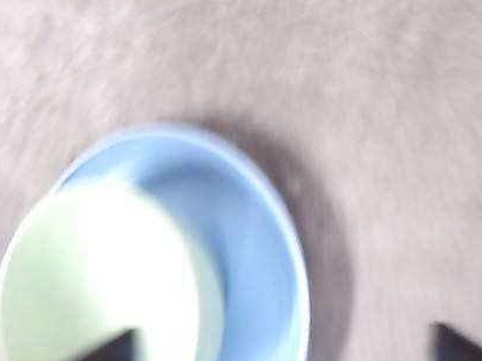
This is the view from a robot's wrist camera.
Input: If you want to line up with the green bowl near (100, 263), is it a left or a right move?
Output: I'd say left.
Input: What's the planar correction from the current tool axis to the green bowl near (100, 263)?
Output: It's 10.3 centimeters left and 6.0 centimeters down in the gripper's frame.
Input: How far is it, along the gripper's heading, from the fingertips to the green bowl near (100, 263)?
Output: Around 16.0 centimeters to go.
